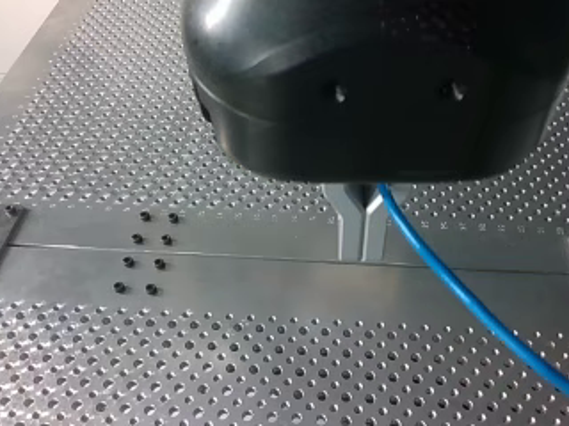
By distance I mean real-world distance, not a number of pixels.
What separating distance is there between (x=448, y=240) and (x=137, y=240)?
1.046 feet

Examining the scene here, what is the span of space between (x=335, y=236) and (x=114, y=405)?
257mm

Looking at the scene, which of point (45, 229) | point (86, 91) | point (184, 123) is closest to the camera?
point (45, 229)

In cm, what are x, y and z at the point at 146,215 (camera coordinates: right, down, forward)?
(-14.5, 0.3, 58.3)

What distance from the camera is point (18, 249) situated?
0.56 m

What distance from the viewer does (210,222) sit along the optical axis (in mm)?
576

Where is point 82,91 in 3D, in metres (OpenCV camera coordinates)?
(-0.264, -0.160, 0.736)

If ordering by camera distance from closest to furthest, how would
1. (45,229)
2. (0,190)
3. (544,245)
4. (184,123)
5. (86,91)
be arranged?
(544,245) → (45,229) → (0,190) → (184,123) → (86,91)

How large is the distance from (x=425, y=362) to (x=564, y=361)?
0.12 metres

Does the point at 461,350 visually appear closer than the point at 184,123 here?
Yes

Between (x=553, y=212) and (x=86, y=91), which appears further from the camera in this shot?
(x=86, y=91)

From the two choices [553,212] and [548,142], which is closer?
[553,212]

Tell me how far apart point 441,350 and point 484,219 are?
16.8 cm

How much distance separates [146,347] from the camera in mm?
483

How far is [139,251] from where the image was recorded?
0.55 meters

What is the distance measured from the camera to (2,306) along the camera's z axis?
0.52m

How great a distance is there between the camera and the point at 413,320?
48.8 cm

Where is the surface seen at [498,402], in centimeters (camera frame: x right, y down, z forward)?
(17.7, 15.7, 43.3)

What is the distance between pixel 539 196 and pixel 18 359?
541mm

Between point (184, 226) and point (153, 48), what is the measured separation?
1.133 ft

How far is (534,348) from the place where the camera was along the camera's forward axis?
0.46m

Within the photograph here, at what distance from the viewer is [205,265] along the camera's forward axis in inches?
21.22

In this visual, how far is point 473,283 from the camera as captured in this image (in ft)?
1.68
